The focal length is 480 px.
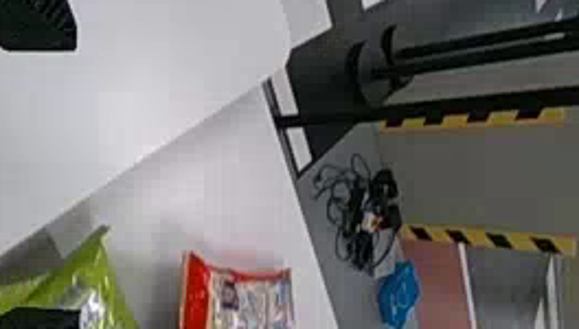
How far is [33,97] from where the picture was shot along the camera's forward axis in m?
0.29

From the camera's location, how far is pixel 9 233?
0.915 ft

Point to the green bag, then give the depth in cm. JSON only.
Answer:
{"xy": [95, 295], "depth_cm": 33.4}

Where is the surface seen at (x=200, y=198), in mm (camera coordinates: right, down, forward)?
(-90, 35, 477)

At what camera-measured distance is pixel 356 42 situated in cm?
222.1

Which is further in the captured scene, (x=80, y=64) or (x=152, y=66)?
(x=152, y=66)

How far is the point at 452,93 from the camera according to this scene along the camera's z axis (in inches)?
87.63

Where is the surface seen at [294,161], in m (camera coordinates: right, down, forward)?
(0.017, -0.012, 1.848)

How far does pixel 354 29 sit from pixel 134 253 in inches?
77.67

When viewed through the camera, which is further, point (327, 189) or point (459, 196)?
point (459, 196)

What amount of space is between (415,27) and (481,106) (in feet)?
5.40

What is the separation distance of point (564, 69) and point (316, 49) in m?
1.07

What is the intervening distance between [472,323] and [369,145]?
2.24m

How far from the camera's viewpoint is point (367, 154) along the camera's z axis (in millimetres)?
2301

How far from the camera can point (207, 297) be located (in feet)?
1.37

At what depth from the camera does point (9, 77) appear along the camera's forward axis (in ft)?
0.93

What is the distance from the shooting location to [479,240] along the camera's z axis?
7.520 feet

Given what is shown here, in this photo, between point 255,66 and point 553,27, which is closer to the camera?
point 255,66
